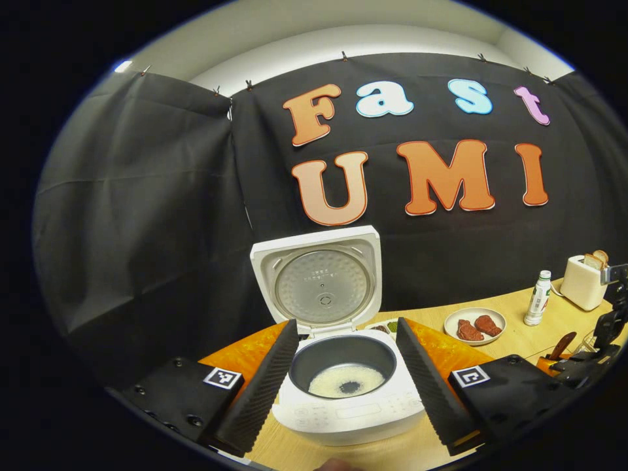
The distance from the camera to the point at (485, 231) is 22.9 inches.
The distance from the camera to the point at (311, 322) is 15.8 inches.
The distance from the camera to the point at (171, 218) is 23.8 inches.
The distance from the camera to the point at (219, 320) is 27.1 inches.
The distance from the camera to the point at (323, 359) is 15.2 inches.
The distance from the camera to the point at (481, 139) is 20.3 inches.
